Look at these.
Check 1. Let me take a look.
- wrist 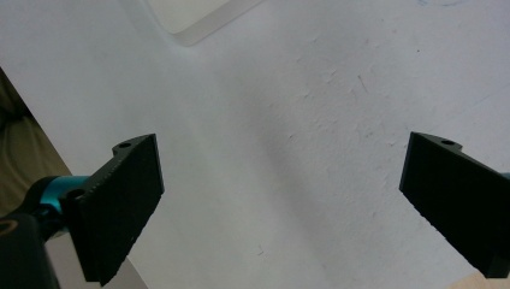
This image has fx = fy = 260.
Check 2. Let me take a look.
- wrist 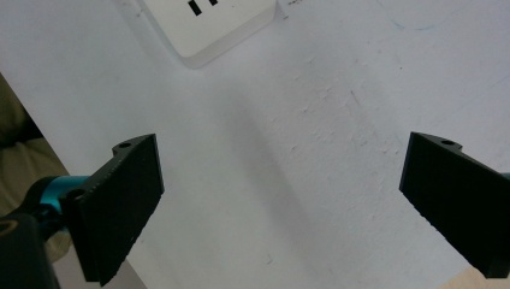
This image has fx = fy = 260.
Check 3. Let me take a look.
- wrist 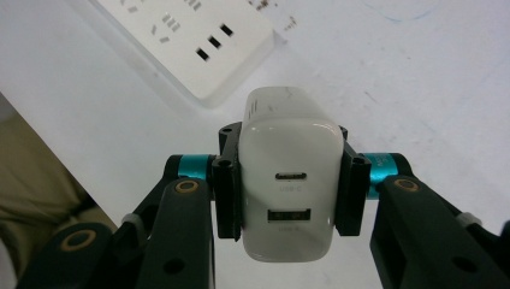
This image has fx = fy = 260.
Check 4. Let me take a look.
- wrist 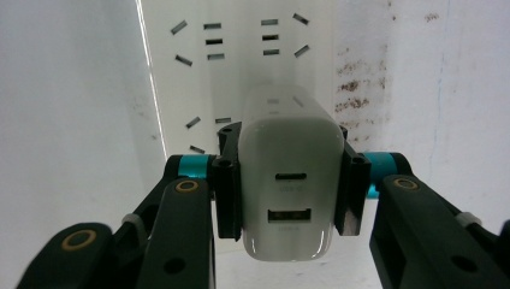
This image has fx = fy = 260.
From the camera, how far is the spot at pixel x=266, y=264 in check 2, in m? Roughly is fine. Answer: 0.22 metres.
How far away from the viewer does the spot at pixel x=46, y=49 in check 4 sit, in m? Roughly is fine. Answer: 0.13 metres.
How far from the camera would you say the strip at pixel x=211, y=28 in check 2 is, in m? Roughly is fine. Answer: 0.19 metres.
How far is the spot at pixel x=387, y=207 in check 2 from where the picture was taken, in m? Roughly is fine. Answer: 0.22 metres.
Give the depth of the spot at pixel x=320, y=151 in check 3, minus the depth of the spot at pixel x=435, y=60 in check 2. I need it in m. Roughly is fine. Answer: -0.14 metres.
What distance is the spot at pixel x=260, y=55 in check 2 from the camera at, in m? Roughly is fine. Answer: 0.22 metres.
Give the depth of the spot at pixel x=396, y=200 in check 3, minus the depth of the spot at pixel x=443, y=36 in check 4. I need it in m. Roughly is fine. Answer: -0.09 metres.
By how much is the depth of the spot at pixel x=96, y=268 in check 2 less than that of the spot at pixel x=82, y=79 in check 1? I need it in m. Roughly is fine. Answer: 0.14 metres.
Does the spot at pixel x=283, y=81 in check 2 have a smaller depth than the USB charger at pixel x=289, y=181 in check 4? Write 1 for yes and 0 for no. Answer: 0
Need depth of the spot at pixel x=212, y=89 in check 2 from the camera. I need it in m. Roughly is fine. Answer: 0.22 metres.
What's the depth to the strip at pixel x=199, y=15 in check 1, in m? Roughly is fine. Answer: 0.17 metres.
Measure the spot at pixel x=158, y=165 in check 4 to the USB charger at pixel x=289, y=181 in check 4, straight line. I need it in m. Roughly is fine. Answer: 0.10 metres.
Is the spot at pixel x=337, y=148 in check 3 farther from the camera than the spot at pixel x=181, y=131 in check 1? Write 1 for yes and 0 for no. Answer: 0
